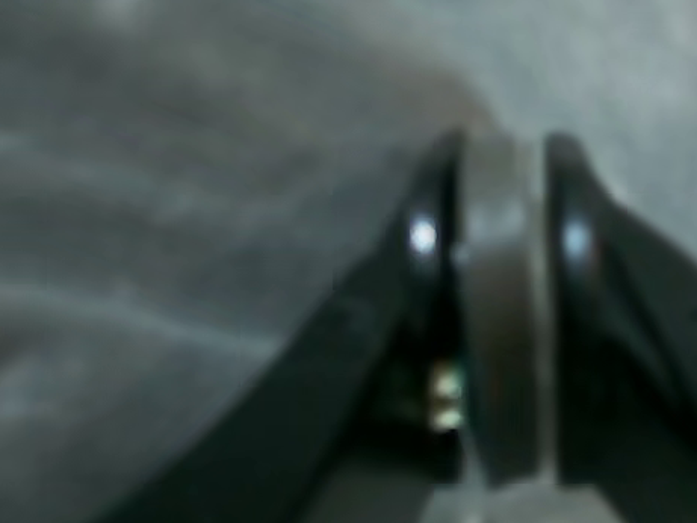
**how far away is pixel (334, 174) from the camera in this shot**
I'd estimate 12.0 cm.

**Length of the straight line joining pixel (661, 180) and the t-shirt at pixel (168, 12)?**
About 7.4 cm, straight-line.

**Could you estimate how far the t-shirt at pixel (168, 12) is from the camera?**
Approximately 11.5 cm.

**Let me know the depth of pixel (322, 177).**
The camera is 12.0 cm from pixel (322, 177).

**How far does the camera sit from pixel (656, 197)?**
Close to 12.3 cm.

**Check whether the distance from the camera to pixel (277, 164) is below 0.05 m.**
no

